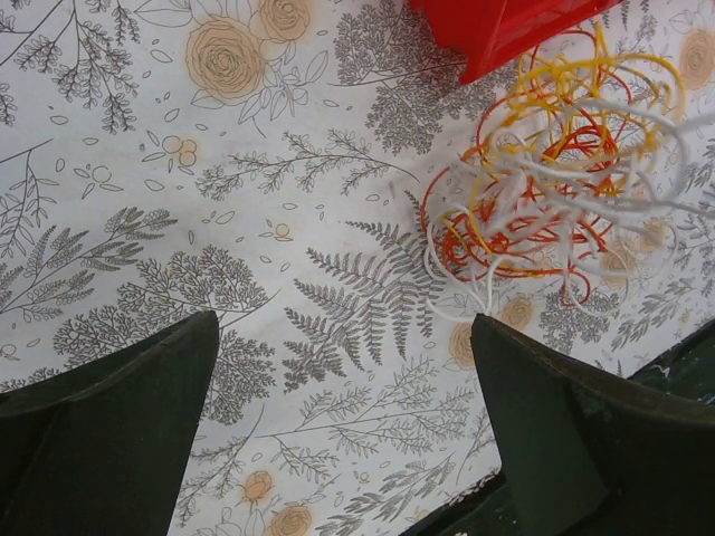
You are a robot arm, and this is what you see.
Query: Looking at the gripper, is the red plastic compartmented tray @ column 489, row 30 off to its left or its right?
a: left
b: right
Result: b
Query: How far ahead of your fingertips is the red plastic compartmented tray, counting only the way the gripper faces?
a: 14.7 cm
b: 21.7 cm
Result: a
